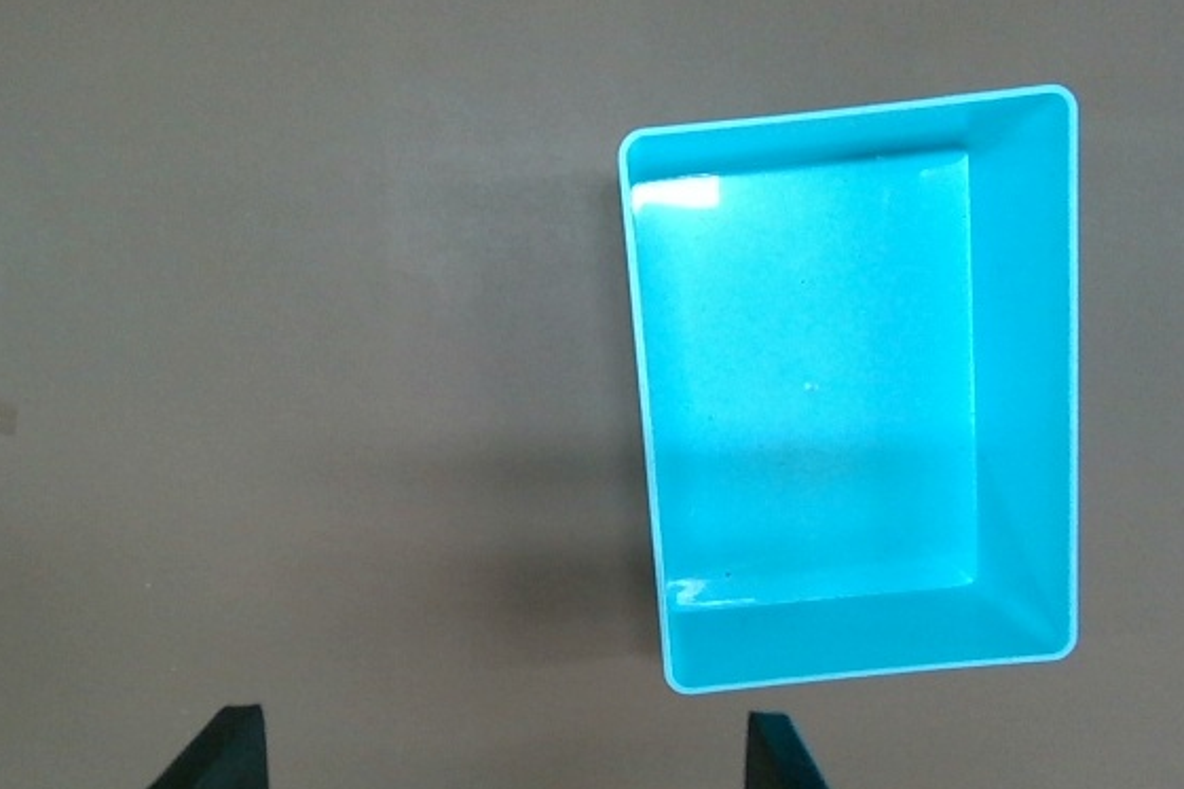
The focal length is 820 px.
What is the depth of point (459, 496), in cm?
56.9
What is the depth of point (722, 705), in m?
0.588
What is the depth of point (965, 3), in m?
0.514
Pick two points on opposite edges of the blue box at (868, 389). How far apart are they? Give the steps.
Actual span ~ 25.6 cm
Edge pixels: (643, 409), (1074, 371)
Span in the image = sqrt((1074 - 643)**2 + (409 - 371)**2) = 433 px
